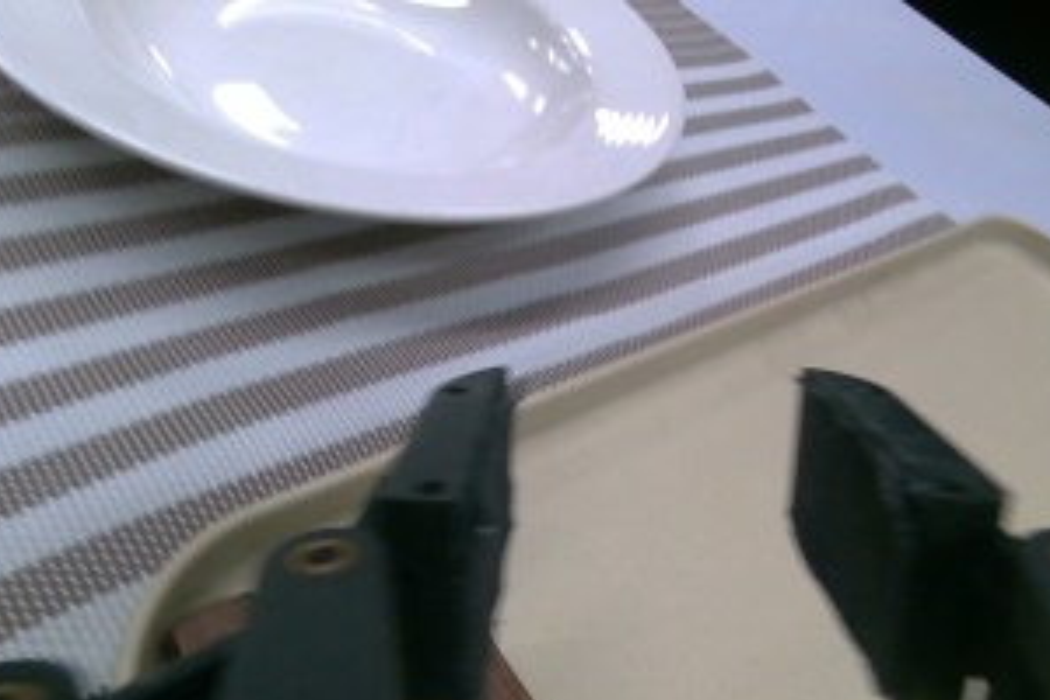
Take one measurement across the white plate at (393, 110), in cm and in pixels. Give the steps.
Actual span ≈ 17.0 cm
Edge pixels: (57, 110), (680, 110)
Span in the image = 680 - 57 = 623 px
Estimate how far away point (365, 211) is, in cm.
16.9
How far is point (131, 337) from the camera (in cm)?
17.0
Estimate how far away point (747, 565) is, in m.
0.182
